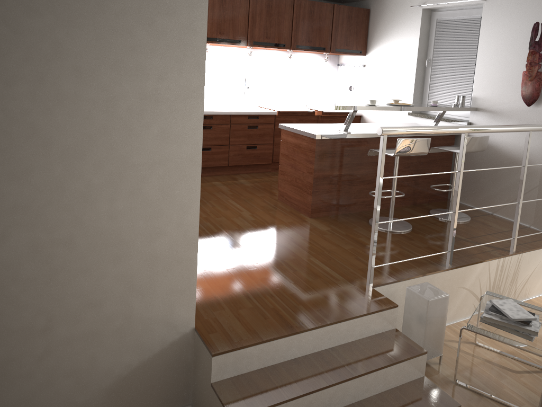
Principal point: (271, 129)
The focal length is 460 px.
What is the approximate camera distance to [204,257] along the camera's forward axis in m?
3.32

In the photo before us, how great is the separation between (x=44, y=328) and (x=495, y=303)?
2488 mm

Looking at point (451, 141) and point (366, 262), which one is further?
point (451, 141)

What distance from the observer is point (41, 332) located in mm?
2071

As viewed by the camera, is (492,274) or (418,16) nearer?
(492,274)

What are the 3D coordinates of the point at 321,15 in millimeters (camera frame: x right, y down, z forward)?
(649, -1479, 6014)

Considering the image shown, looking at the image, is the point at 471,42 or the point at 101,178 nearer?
the point at 101,178

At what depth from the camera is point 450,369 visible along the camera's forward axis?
2948 mm

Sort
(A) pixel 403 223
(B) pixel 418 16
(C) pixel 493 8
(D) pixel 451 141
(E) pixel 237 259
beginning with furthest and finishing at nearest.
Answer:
(B) pixel 418 16, (D) pixel 451 141, (C) pixel 493 8, (A) pixel 403 223, (E) pixel 237 259

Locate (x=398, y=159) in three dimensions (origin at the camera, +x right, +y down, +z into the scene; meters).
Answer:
(1.14, 0.27, 4.16)

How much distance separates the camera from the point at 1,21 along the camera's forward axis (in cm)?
182

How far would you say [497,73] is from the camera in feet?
15.5

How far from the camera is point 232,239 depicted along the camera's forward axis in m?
3.67

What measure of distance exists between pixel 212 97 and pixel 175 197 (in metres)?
3.77

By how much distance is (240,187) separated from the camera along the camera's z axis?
17.1 feet

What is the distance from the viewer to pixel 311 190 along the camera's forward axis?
429 cm

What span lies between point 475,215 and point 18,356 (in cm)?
417

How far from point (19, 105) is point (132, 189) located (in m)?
0.60

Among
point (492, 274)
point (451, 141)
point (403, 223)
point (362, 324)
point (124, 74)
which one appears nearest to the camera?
point (124, 74)

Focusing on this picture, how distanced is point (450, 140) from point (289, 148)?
1830 mm

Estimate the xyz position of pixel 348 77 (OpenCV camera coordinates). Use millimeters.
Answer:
(1138, -762, 6848)

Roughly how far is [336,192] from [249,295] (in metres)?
1.82

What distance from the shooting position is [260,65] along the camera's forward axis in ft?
21.0
